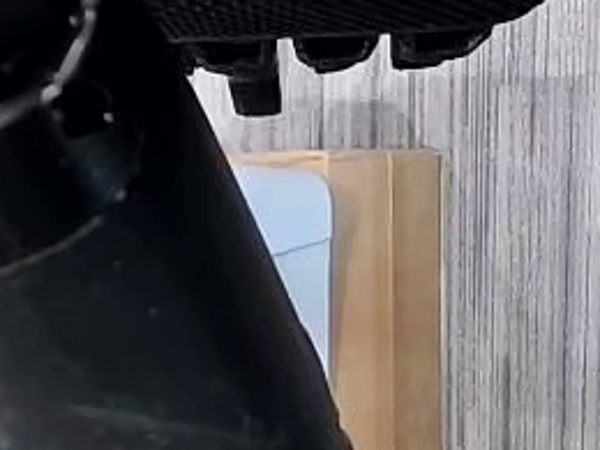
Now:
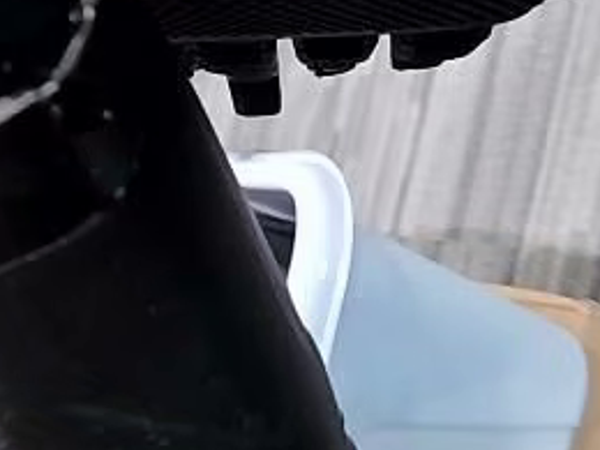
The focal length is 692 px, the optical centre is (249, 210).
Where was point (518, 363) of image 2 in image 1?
[276, 217]
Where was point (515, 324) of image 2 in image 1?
[268, 192]
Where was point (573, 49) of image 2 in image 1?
out of view
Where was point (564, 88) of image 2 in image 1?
out of view
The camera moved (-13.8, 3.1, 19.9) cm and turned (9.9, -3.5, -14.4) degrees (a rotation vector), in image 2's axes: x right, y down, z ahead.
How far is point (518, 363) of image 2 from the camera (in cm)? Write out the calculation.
Same point in image 1: (276, 217)
Lens distortion: small
With the camera's turn undone = (276, 217) rotated by (-9.9, 3.5, 14.4) degrees = (301, 349)
Parallax in x = 301 - 518 = -217 px
Pixels from centre = 301 - 249 = 52 px
Depth = (focal length · move right - pixels from centre · move ahead) / parallax = (692 · (-13.8) - 52 · 19.9) / (-217) = (-9549.6 - 1034.8) / (-217) = -10584.4 / (-217) = 48.8 cm
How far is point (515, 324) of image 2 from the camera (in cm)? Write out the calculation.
Same point in image 1: (268, 192)
Lens distortion: small
With the camera's turn undone = (268, 192) rotated by (-9.9, 3.5, 14.4) degrees = (299, 322)
Parallax in x = 299 - 515 = -216 px
Pixels from centre = 299 - 249 = 50 px
Depth = (focal length · move right - pixels from centre · move ahead) / parallax = (692 · (-13.8) - 50 · 19.9) / (-216) = (-9549.6 - 995) / (-216) = -10544.6 / (-216) = 48.8 cm
